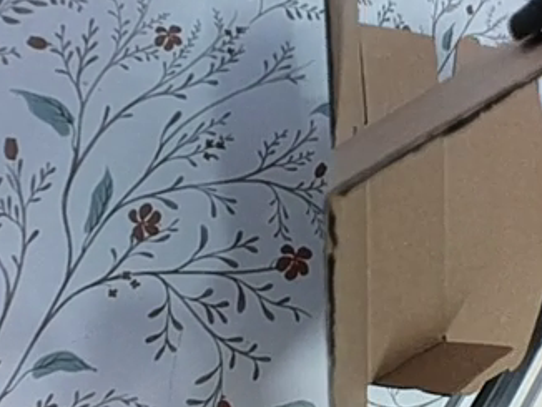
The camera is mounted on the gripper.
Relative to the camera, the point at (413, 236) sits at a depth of 11.1in.
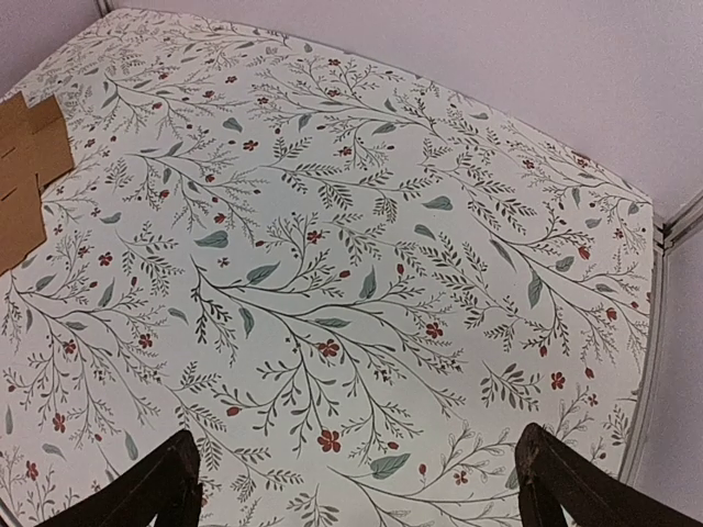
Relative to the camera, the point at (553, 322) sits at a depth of 12.6in.
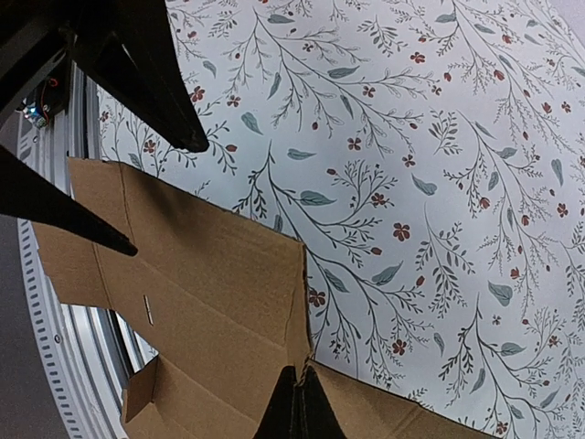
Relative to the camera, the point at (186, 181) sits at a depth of 11.7in.
